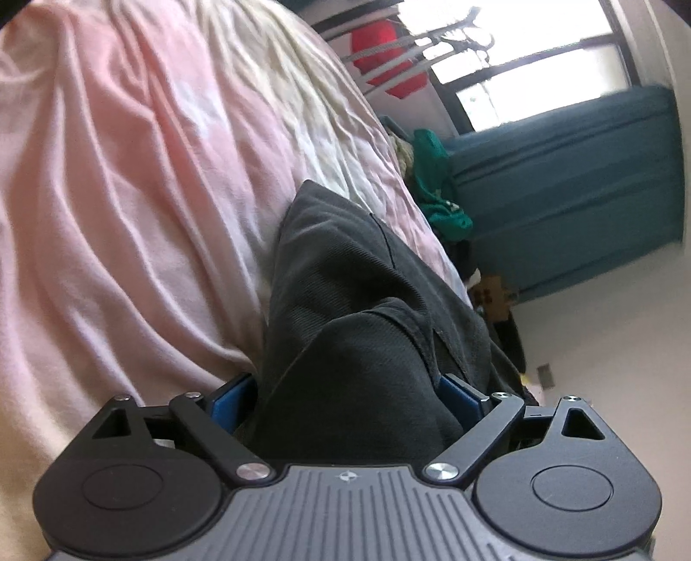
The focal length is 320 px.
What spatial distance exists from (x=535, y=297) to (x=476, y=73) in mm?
1545

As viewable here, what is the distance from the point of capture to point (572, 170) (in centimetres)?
139.0

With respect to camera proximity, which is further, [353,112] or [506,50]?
[506,50]

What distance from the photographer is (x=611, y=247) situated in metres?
1.603

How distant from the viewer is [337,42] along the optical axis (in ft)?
3.386

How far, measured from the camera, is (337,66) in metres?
0.484

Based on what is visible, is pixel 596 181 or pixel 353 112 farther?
pixel 596 181

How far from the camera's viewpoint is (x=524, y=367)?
1.757 meters

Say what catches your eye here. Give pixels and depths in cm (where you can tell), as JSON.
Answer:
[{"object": "teal curtain", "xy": [575, 190], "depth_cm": 145.9}, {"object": "dark garment", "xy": [346, 302]}, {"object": "bright window", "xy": [531, 56]}, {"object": "pink sheet", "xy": [108, 194]}]

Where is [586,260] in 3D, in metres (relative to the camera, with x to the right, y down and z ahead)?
(1.631, -0.260, 1.718)

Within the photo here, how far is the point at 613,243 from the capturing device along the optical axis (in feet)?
5.198

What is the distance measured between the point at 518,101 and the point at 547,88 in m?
0.232

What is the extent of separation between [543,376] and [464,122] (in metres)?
1.612

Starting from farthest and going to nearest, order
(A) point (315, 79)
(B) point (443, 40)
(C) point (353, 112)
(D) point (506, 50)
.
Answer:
1. (D) point (506, 50)
2. (B) point (443, 40)
3. (C) point (353, 112)
4. (A) point (315, 79)

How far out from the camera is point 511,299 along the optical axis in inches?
70.37

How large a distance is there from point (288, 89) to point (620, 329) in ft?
7.235

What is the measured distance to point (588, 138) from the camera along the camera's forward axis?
4.069 ft

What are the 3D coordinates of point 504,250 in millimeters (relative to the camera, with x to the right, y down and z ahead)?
(982, -301, 1815)
